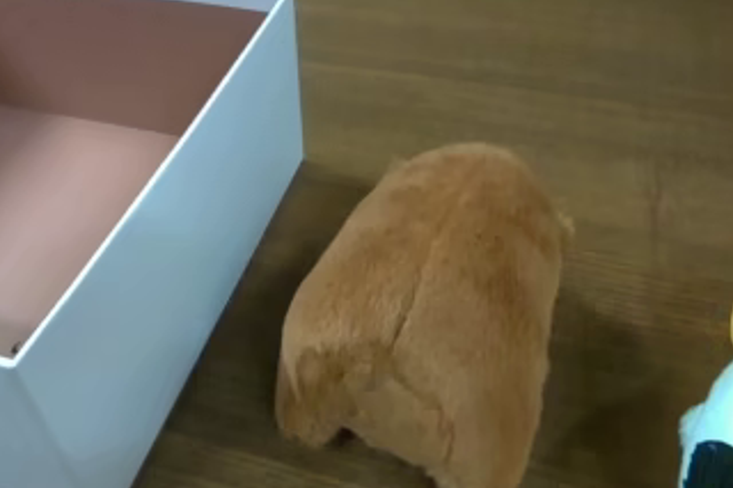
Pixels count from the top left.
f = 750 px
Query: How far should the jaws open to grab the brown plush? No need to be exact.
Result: I'd say 71 mm.
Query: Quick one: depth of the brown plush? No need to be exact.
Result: Its depth is about 195 mm.
